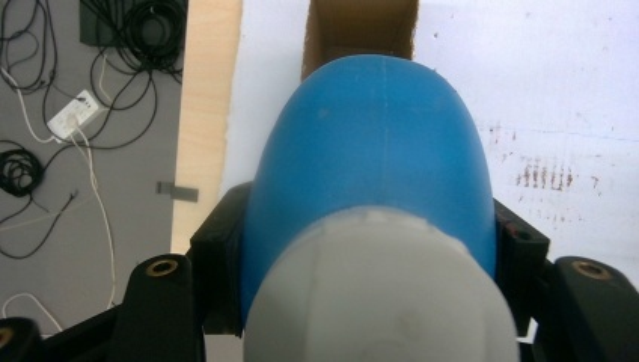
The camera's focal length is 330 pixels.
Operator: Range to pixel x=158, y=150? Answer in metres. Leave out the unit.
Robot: 1.21
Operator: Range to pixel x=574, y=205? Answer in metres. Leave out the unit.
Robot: 0.44
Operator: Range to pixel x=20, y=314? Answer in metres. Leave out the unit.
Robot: 1.32
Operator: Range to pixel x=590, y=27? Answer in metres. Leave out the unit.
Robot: 0.42
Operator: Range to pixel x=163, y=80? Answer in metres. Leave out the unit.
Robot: 1.18
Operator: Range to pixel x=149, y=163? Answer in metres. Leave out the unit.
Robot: 1.22
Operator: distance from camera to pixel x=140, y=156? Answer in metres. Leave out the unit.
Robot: 1.22
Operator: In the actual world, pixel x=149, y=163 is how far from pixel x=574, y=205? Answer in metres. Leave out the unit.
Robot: 1.26
